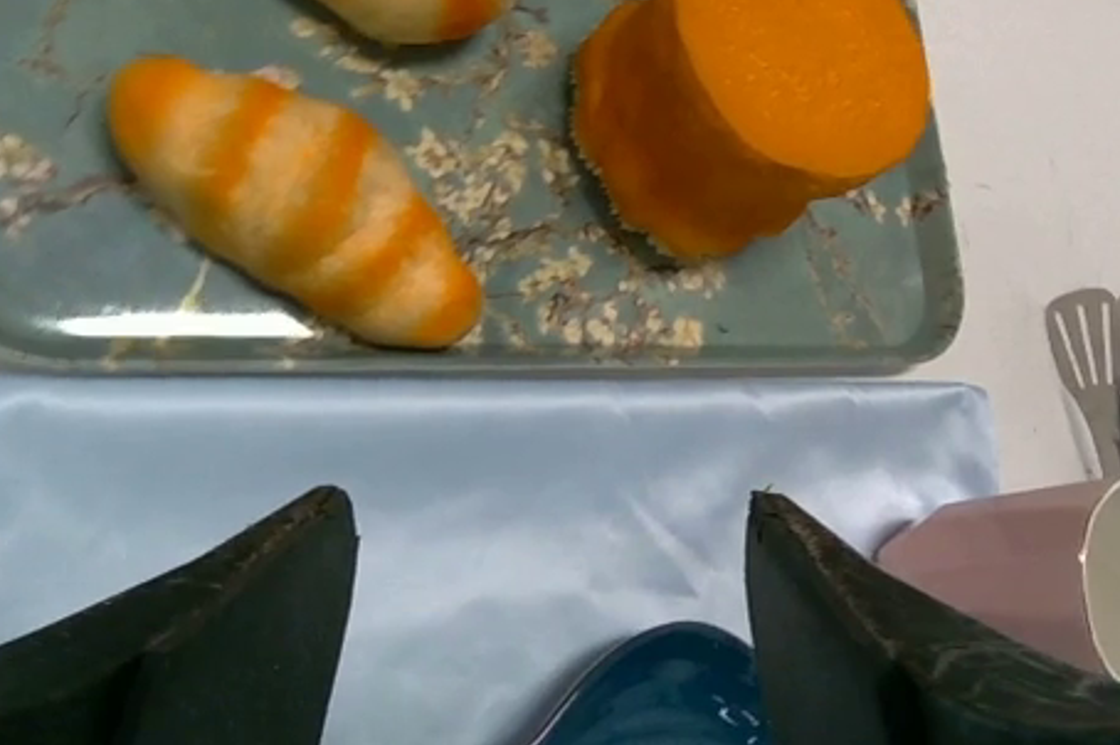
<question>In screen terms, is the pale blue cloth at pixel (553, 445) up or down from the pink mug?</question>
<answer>up</answer>
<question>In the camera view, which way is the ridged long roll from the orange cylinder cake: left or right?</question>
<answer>left</answer>
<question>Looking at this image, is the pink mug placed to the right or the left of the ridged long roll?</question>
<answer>right</answer>
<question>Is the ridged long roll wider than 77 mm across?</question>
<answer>no</answer>
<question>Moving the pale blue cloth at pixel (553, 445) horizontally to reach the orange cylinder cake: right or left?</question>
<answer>right</answer>
